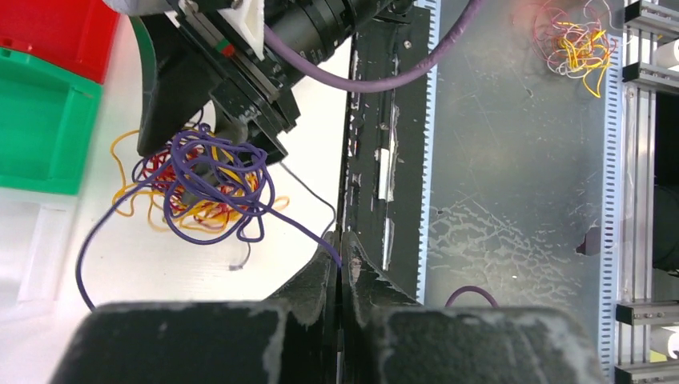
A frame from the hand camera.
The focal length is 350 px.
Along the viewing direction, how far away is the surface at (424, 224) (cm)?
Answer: Approx. 49.8 centimetres
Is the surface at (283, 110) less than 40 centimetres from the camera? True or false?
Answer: True
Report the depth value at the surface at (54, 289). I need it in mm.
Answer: Approx. 360 millimetres
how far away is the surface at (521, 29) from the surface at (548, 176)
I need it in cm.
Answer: Approx. 24.5 centimetres
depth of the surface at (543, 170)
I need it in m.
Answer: Approx. 0.562 metres
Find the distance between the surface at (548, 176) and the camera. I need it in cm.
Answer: Approx. 56.6 centimetres
